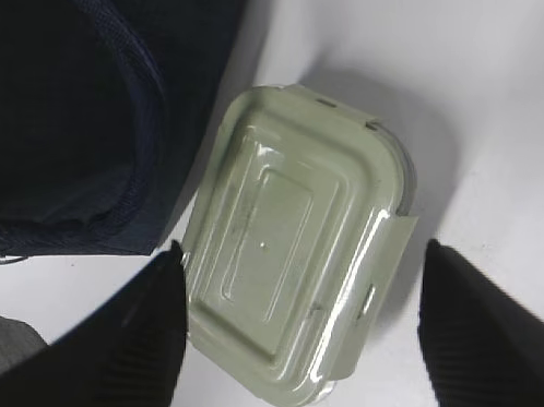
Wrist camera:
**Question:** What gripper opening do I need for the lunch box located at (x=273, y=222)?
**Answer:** 0.108 metres

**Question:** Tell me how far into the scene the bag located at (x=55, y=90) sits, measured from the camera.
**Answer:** 0.224 metres

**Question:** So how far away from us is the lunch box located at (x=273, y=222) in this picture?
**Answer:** 0.254 metres

